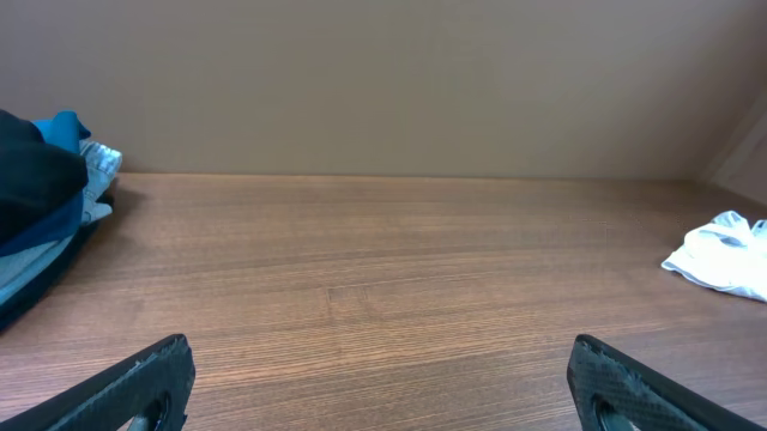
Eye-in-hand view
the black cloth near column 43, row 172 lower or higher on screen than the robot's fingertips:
higher
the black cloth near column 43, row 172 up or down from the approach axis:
down
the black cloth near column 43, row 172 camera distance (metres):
0.325
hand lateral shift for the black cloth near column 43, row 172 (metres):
left: 0.288
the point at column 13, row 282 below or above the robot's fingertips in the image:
above
